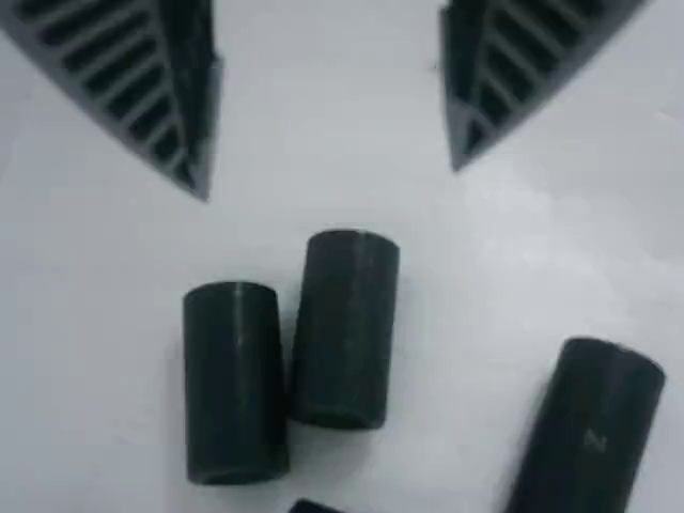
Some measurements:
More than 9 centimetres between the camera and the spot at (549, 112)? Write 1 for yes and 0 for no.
1

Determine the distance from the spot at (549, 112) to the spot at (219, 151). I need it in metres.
Measured in 3D, the distance from the spot at (549, 112) to the spot at (219, 151) is 0.126 metres.

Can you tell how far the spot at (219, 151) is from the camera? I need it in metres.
The distance between the lens and the spot at (219, 151) is 0.190 metres.

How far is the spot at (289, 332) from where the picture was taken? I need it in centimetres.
Along the camera's viewing axis, the spot at (289, 332) is 21.2 centimetres out.

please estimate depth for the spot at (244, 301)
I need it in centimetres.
The estimated depth of the spot at (244, 301) from the camera is 18.0 centimetres.

